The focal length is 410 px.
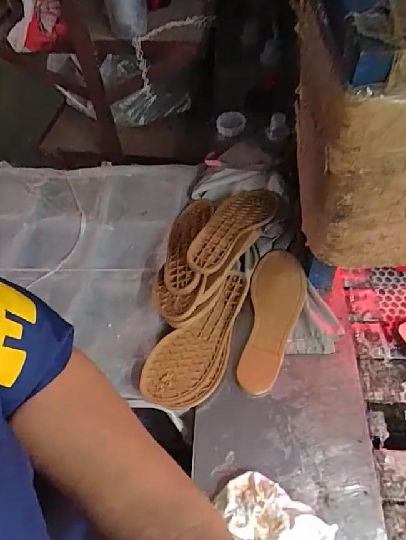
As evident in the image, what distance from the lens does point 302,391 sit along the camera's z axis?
1.940 ft

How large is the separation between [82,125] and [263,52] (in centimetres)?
54.5

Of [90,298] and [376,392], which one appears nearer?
[376,392]

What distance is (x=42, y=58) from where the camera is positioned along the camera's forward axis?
2.966 ft

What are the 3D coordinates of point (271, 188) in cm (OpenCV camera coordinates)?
(12.9, -15.5, 76.7)

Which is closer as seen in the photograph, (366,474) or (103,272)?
(366,474)

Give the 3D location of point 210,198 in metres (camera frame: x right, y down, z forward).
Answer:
(0.014, -0.139, 0.792)

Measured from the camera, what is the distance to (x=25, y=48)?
0.873 meters

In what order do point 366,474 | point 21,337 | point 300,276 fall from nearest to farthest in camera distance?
point 21,337 < point 366,474 < point 300,276

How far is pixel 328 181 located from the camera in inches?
19.25

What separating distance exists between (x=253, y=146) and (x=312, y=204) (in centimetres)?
24.4

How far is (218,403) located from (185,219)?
1.164ft

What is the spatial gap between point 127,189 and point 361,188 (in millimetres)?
510

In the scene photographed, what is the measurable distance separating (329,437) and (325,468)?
0.039m

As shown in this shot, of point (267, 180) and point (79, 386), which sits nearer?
point (79, 386)

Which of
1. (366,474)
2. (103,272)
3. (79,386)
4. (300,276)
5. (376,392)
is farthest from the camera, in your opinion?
(103,272)

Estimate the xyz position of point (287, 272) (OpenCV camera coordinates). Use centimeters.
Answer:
(14.0, 0.4, 68.0)

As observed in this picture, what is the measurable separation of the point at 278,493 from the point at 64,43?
36.74 inches

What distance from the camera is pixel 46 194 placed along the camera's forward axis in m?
0.880

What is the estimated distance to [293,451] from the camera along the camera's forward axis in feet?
1.784

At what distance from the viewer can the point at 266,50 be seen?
1051 millimetres

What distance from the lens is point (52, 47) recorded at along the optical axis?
885mm

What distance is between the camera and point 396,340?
0.638m
